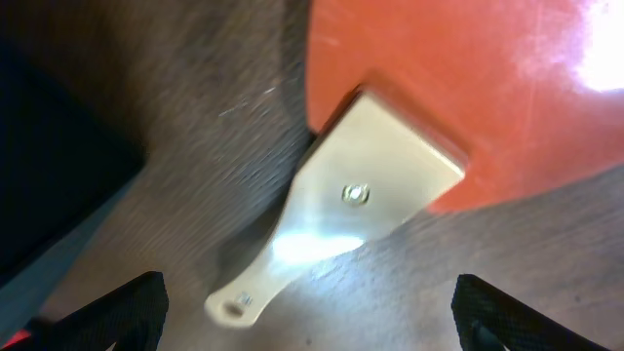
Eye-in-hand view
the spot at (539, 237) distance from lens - 11 cm.
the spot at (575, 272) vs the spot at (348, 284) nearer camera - The spot at (575, 272).
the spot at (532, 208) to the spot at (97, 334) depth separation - 3 cm.
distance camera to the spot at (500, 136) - 8 cm.
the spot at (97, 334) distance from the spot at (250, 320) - 9 cm.
